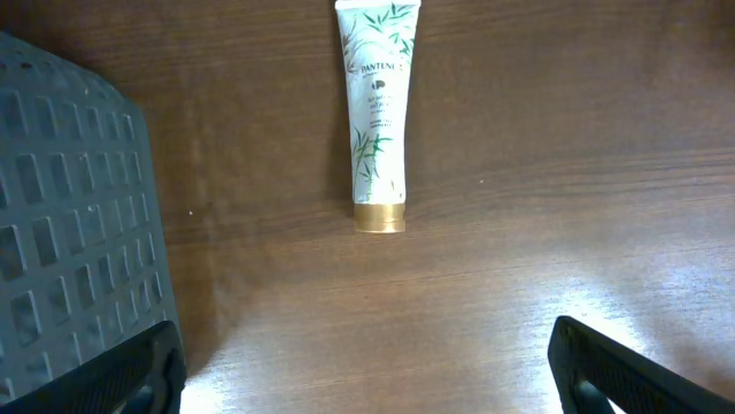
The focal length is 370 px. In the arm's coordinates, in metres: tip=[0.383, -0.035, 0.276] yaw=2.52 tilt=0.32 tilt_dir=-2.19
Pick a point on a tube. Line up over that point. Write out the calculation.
Tube: at (379, 22)
Spot straight below the gripper: (368, 209)
Gap right in the image ≈ 0.009 m
Gap up in the image ≈ 0.165 m
Image right, in the arm's axes = (cos(yaw), sin(yaw)) = (cos(2.52), sin(2.52)) = (-0.813, 0.582)
Image up, in the arm's axes = (-sin(yaw), cos(yaw)) = (-0.582, -0.813)
Move = gap right × image right + gap up × image up = 0.009 × (-0.813, 0.582) + 0.165 × (-0.582, -0.813) = (-0.103, -0.129) m
Target = tip + move = (0.383, -0.035) + (-0.103, -0.129) = (0.280, -0.164) m
Distance to move = √((-0.103)² + (-0.129)²) = 0.165 m
Lined up to begin with (within 0.02 m)? 0.165 ≥ 0.02, so no
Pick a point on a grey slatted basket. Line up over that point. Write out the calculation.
Grey slatted basket: at (85, 280)
Spot straight below the gripper: (368, 209)
Gap right in the image ≈ -0.186 m
Gap up in the image ≈ -0.035 m
Image right, in the arm's axes = (cos(yaw), sin(yaw)) = (cos(2.52), sin(2.52)) = (-0.813, 0.582)
Image up, in the arm's axes = (-sin(yaw), cos(yaw)) = (-0.582, -0.813)
Move = gap right × image right + gap up × image up = -0.186 × (-0.813, 0.582) + (-0.035) × (-0.582, -0.813) = (0.172, -0.080) m
Target = tip + move = (0.383, -0.035) + (0.172, -0.080) = (0.555, -0.115) m
Distance to move = √(0.172² + (-0.080)²) = 0.190 m
Lined up to begin with (within 0.02 m)? 0.190 ≥ 0.02, so no
